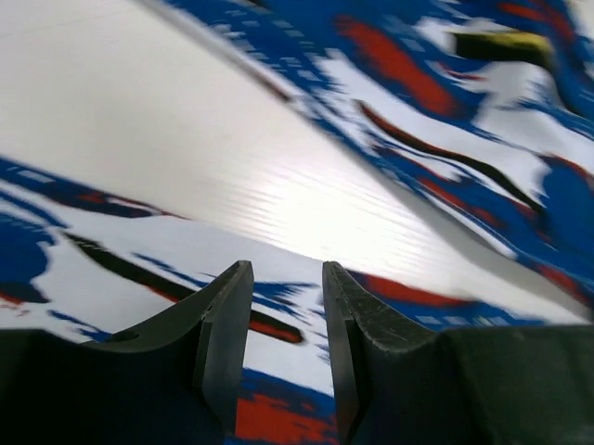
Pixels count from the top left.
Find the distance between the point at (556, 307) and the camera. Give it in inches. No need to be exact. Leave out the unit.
11
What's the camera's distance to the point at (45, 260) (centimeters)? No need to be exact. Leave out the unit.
18
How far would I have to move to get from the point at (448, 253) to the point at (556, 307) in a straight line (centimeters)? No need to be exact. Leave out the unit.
10
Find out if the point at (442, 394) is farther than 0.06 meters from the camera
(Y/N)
N
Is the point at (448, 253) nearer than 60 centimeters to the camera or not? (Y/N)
Y
